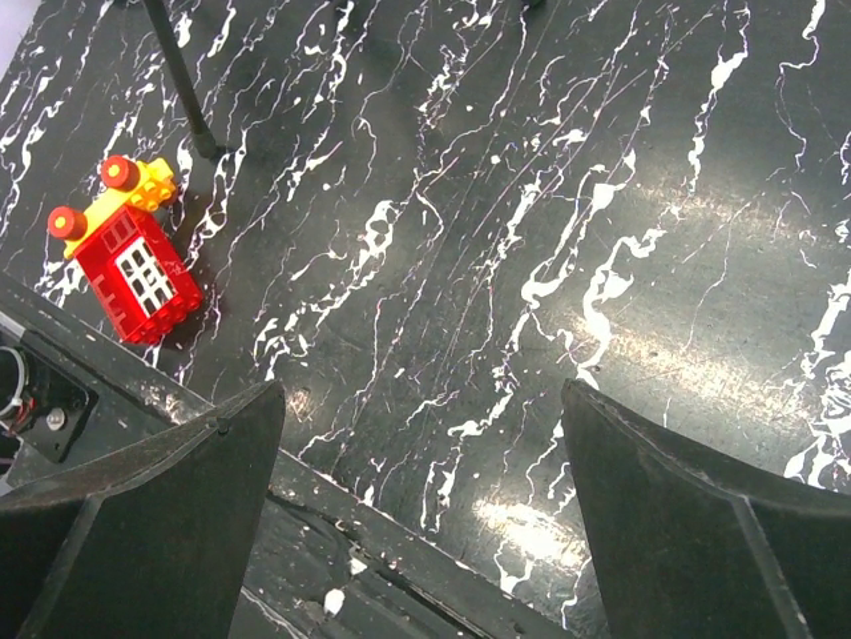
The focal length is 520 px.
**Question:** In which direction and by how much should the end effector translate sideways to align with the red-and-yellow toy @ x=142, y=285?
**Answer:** left 24.6 centimeters

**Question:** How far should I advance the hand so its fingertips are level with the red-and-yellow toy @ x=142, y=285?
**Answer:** 23.8 centimeters

